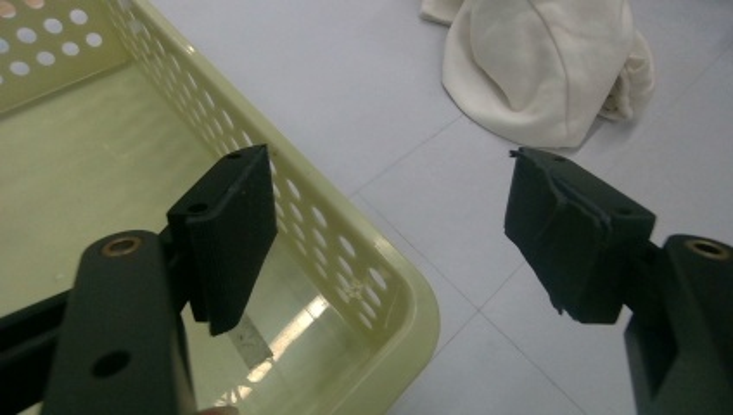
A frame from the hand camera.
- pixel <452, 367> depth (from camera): 16.2 cm
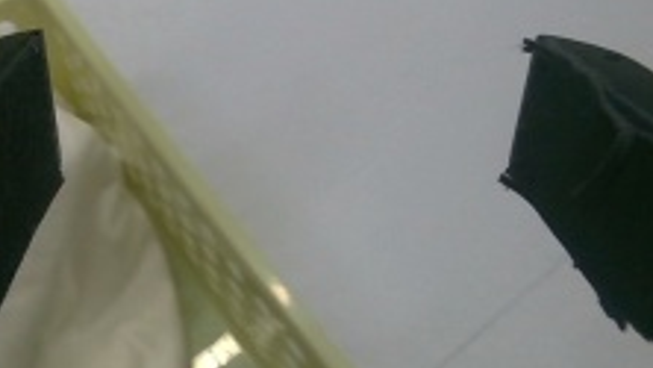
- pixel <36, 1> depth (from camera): 22.6 cm
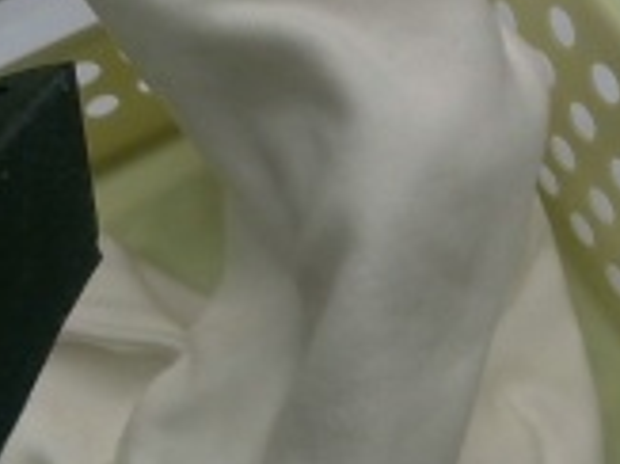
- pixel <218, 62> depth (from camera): 12.4 cm
